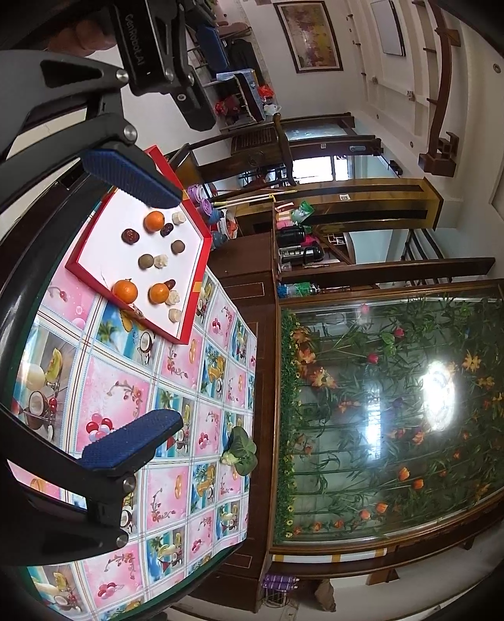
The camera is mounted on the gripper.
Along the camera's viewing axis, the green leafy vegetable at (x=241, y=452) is 0.53 metres out.
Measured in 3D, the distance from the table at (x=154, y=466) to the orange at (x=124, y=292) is 0.27 metres.
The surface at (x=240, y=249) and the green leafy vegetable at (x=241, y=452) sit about 1.54 metres from each other.
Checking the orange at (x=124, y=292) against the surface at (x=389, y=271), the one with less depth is the orange at (x=124, y=292).
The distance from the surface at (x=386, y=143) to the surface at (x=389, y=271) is 2.49 metres.
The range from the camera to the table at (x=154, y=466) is 0.29 metres.
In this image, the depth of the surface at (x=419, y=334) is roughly 1.32 metres.
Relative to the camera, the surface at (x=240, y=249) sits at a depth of 1.83 metres.
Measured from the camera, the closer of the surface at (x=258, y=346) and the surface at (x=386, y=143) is the surface at (x=258, y=346).
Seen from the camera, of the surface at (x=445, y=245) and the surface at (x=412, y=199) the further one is the surface at (x=445, y=245).
